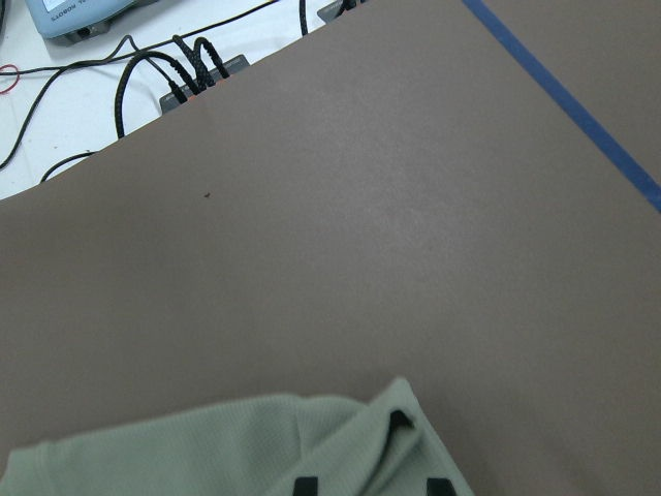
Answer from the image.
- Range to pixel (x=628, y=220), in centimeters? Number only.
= 24.7
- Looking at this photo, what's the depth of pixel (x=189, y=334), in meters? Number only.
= 0.271
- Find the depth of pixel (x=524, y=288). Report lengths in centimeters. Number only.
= 24.5
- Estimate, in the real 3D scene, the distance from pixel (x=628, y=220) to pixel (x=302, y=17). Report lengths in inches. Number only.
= 11.4
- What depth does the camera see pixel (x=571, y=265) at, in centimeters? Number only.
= 24.5
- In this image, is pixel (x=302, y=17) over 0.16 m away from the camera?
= yep
